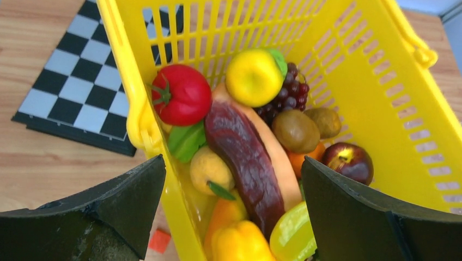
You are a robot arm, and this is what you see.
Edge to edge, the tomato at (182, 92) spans 0.074 meters.
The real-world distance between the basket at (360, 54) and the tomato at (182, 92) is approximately 0.244 meters.
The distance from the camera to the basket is 0.318 meters.
